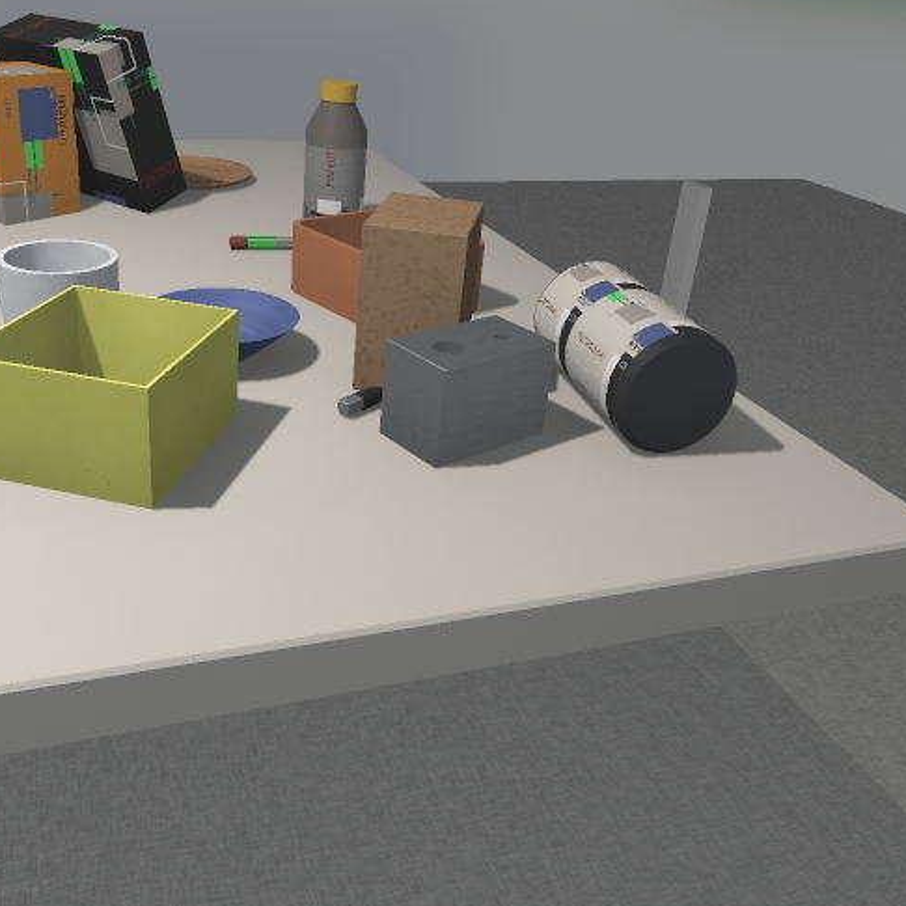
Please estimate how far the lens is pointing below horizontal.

Approximately 28°

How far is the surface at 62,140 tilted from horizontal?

Approximately 90°

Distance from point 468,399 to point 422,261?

Approximately 0.086m

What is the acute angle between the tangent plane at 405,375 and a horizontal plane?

Approximately 90°

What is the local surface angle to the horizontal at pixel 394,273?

Approximately 90°

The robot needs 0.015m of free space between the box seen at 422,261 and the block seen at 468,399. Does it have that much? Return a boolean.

False

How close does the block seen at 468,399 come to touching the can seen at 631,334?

Approximately 0.023m

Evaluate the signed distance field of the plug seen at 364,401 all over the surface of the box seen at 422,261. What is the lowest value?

Approximately 0.008m

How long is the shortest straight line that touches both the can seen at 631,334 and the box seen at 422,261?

Approximately 0.037m

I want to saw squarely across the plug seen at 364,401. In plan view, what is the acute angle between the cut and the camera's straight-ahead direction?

Approximately 54°

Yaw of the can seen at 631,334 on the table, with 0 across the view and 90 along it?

Approximately 74°

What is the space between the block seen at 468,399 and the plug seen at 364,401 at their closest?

Approximately 0.020m

